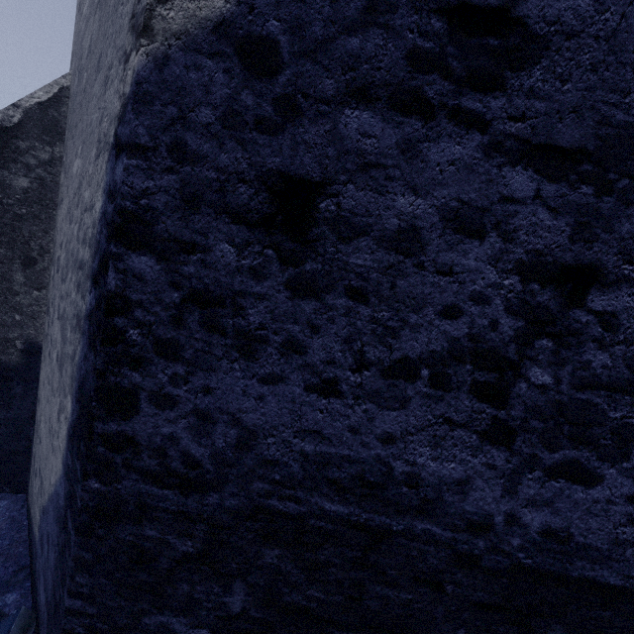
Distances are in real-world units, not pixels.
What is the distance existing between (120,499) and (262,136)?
2077 mm

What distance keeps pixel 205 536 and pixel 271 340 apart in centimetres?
118

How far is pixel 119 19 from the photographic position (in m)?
1.87

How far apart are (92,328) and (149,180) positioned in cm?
93

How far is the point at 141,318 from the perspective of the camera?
5.40 feet

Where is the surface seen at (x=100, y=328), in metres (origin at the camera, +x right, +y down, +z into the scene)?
(-1.16, 0.06, 1.71)

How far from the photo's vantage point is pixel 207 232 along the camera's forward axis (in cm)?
156

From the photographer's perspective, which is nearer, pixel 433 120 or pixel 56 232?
pixel 433 120

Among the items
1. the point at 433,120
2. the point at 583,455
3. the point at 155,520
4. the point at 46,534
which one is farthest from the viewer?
the point at 46,534

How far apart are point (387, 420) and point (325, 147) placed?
1.35m

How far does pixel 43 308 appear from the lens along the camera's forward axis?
3.83 meters

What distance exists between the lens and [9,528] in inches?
145

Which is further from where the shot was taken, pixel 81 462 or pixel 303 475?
pixel 81 462

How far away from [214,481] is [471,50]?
241 cm

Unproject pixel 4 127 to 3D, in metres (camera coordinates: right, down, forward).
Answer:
(-3.40, -2.06, 3.45)

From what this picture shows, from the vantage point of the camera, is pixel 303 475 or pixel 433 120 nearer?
pixel 433 120

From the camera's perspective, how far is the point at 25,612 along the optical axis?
271cm

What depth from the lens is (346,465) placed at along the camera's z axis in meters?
1.64

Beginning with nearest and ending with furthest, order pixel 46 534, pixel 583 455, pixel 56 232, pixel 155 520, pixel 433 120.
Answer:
pixel 433 120 < pixel 583 455 < pixel 155 520 < pixel 46 534 < pixel 56 232

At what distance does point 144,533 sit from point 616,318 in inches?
105

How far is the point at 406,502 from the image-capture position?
163cm

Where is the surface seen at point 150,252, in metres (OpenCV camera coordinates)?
(-0.84, -0.33, 1.60)

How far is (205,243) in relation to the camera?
1.57 metres
